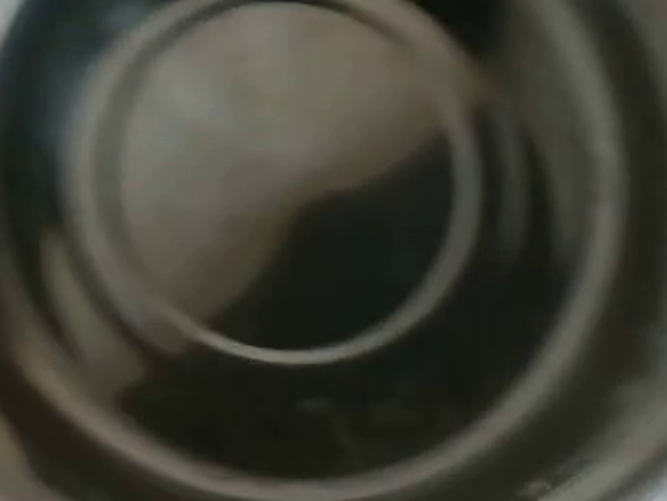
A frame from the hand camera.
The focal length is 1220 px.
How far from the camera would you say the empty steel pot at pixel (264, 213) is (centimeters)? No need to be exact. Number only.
37
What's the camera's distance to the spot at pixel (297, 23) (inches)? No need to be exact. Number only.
15
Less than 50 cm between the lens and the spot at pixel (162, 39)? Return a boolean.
True
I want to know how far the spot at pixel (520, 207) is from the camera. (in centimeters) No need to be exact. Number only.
36
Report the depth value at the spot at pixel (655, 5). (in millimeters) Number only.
318
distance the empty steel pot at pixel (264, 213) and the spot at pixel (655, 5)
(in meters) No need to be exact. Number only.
0.12
